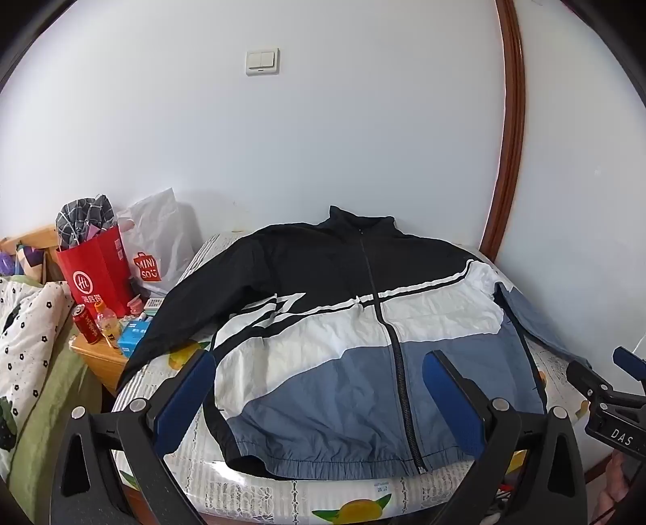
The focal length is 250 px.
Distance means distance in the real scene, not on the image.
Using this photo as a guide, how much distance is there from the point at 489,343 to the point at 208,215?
2.564 feet

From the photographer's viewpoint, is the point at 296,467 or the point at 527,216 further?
the point at 527,216

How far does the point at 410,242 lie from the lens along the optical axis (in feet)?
2.227

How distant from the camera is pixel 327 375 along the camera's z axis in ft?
1.006

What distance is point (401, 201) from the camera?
70.5cm

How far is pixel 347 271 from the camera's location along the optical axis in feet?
1.823

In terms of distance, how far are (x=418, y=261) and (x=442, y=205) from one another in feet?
0.839

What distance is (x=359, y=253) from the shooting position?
63.3 cm

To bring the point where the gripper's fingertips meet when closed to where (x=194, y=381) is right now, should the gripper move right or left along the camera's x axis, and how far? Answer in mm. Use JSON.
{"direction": "left", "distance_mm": 51}

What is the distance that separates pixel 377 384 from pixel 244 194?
608 millimetres

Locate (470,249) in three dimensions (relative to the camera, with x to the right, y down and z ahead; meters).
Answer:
(0.528, -0.107, 0.753)

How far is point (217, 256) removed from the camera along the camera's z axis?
0.543 m

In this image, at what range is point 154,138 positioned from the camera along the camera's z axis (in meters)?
0.533

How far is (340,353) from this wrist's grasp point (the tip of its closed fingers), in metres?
0.215

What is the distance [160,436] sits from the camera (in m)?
0.055

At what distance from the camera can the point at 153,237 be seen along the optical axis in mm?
574

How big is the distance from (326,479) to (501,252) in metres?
0.888

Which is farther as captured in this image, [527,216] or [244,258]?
[527,216]

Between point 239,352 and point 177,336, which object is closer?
point 239,352

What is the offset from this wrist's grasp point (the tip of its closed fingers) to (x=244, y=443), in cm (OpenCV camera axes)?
(-7.4, 12.7, 6.8)

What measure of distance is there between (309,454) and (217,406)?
120 mm

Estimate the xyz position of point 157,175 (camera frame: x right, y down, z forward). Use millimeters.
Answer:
(-503, -321, 598)

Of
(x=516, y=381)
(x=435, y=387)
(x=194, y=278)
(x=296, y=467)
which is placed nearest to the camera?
(x=435, y=387)

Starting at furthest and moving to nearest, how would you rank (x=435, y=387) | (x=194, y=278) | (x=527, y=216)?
(x=527, y=216) → (x=194, y=278) → (x=435, y=387)

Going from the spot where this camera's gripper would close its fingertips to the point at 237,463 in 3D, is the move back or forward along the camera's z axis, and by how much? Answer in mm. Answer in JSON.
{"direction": "forward", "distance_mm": 50}

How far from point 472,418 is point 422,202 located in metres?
0.759

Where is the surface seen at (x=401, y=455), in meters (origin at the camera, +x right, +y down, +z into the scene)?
(0.091, 0.198, 0.218)
